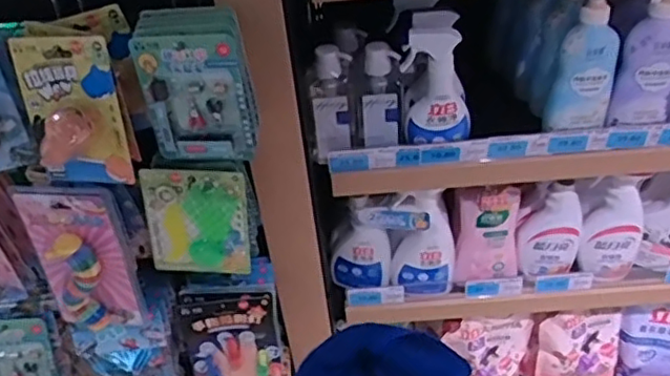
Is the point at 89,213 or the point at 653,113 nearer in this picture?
the point at 89,213

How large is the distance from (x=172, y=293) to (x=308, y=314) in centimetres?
21.9

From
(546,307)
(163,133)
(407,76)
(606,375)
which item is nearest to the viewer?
(163,133)

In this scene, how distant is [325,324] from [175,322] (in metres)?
0.240

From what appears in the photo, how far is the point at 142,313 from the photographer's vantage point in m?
0.848

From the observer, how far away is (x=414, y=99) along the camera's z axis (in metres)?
0.951

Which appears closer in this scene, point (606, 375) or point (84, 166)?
point (84, 166)

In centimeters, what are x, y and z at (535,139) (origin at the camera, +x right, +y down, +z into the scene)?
(28.9, -7.0, 93.2)

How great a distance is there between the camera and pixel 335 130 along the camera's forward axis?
0.927 meters

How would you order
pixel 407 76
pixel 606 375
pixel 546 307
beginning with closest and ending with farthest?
pixel 407 76, pixel 546 307, pixel 606 375

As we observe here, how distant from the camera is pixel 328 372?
353mm

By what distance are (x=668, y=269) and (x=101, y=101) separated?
3.354 ft

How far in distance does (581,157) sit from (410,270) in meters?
0.341

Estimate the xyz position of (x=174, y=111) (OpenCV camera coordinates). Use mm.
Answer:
(-171, -81, 691)

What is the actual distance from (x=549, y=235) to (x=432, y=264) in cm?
21.0

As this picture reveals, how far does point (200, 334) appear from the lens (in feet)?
2.968

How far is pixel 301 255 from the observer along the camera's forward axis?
3.122 ft

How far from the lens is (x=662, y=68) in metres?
0.900

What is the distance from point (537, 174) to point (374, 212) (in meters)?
0.261

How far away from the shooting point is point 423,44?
83.5cm

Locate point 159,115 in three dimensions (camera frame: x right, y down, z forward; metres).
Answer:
(-0.187, -0.077, 0.686)

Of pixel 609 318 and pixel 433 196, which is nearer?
pixel 433 196

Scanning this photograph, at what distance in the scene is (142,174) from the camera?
77.7 centimetres
